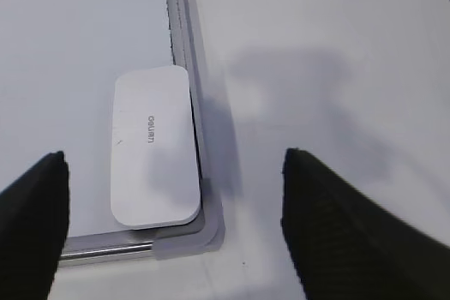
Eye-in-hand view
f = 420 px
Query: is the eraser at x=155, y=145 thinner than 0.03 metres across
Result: nope
